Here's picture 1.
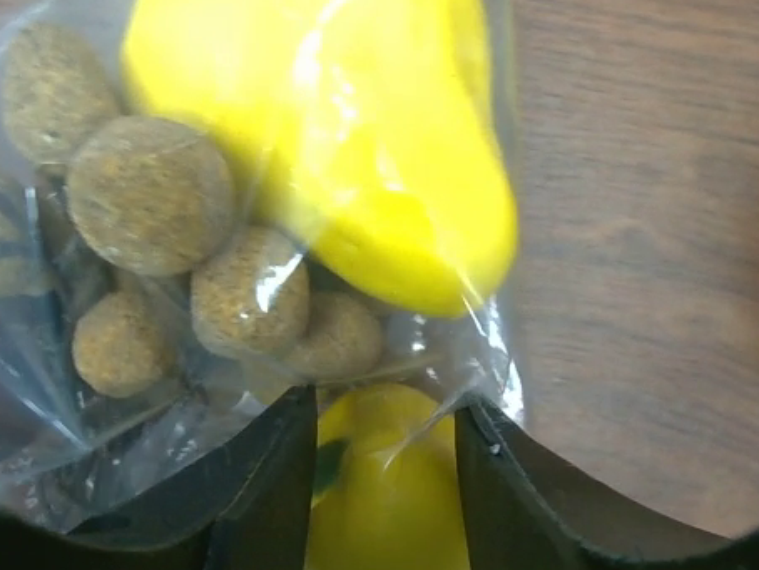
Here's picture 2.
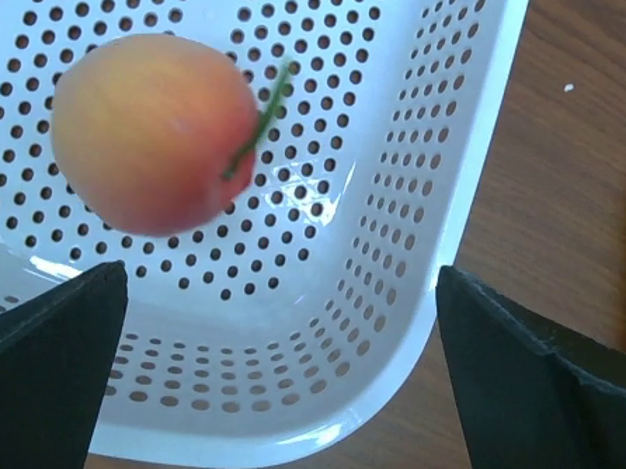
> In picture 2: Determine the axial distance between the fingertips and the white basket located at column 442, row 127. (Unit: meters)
0.087 metres
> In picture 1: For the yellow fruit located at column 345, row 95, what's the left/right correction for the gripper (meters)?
left by 0.007 metres
